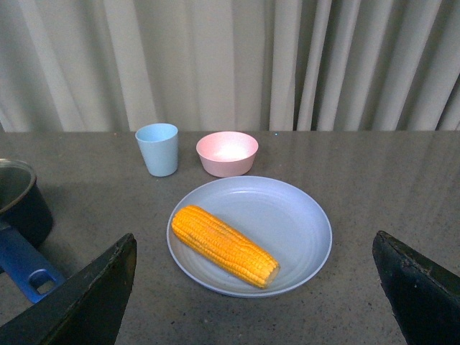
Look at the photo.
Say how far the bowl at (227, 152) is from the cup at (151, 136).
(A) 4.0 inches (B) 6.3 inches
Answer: B
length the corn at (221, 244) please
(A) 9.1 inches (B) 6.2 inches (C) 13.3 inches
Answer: B
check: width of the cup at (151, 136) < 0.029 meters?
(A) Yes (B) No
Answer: B
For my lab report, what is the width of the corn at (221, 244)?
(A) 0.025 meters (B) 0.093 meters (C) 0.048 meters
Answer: C
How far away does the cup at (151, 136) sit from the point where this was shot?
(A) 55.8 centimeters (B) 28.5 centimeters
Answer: A
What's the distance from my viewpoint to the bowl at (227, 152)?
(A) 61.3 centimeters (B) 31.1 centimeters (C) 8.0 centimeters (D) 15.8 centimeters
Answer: A
